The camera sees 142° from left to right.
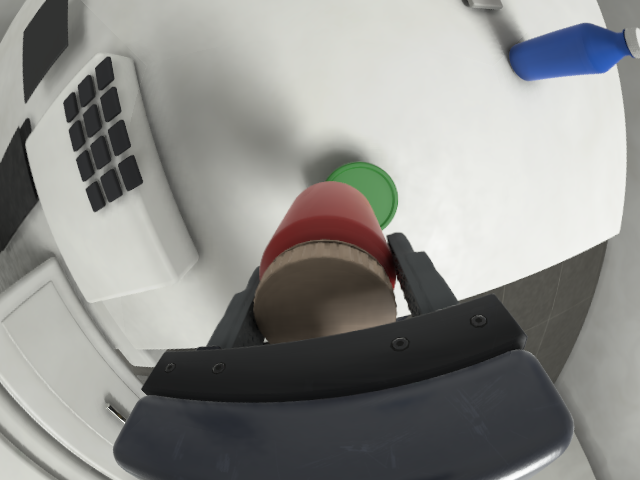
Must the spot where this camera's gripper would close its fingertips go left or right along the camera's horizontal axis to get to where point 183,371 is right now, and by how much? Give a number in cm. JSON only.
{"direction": "left", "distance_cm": 4.9}

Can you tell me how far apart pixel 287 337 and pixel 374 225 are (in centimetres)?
7.5

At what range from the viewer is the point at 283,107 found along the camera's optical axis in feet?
1.025

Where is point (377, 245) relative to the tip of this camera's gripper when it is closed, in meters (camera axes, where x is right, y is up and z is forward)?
(0.022, 0.012, -0.032)

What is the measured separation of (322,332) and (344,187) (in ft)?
0.381

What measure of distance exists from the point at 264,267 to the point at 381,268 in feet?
0.195

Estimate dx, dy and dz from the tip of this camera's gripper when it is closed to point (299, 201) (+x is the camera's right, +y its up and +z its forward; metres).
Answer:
(-0.020, 0.040, 0.017)

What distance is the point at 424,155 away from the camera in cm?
32.8

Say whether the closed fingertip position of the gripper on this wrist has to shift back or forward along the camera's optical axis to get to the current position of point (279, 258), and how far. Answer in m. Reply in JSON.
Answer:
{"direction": "back", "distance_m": 0.045}

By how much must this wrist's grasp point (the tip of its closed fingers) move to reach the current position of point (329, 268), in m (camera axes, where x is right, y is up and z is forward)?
(-0.003, 0.003, -0.057)

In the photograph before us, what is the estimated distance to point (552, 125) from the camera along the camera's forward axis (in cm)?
28.1

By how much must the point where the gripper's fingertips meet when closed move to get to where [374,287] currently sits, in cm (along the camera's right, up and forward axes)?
(1.6, -0.5, -5.4)

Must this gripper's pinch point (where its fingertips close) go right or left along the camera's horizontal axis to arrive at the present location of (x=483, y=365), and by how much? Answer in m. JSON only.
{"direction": "right", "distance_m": 0.028}

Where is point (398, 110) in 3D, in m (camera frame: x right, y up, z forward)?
(0.106, 0.174, 0.306)

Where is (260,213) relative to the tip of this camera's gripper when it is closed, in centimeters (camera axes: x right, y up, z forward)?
(-9.5, 5.4, 21.9)

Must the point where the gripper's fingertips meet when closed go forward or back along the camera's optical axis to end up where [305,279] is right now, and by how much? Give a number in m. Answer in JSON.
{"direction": "back", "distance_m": 0.054}

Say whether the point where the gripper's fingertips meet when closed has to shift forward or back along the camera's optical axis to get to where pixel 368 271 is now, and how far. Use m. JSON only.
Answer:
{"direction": "back", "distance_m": 0.057}

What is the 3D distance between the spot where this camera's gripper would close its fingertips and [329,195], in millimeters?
43

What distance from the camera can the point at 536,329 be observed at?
1555 millimetres

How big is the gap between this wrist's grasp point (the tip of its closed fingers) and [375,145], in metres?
0.234
